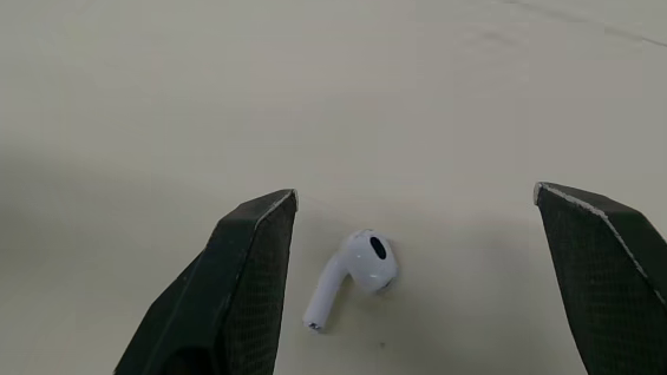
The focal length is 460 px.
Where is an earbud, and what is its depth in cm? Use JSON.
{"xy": [363, 257], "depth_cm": 12.9}
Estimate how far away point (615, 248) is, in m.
0.070
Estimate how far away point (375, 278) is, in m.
0.127
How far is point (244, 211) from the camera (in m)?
0.082
